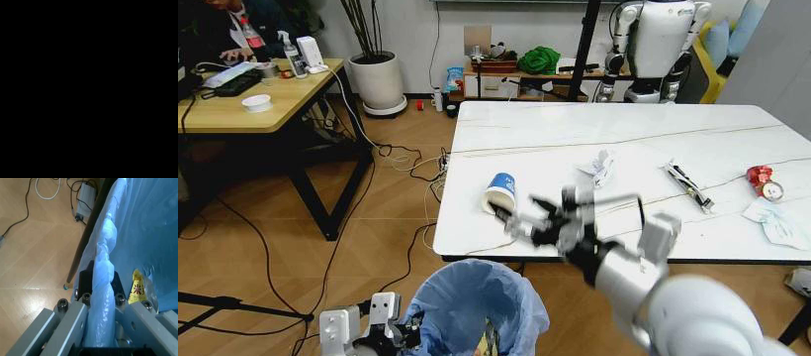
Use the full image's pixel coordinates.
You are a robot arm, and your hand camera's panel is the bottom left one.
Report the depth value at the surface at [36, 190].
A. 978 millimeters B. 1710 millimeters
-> A.
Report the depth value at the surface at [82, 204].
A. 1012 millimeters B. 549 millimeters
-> A.
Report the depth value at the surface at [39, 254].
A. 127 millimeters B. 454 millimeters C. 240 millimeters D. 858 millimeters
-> D.
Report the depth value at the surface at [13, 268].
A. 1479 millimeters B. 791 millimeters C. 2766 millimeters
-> B.
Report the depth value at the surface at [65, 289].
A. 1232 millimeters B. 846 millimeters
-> B.
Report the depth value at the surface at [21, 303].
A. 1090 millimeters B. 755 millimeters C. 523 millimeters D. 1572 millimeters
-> B.
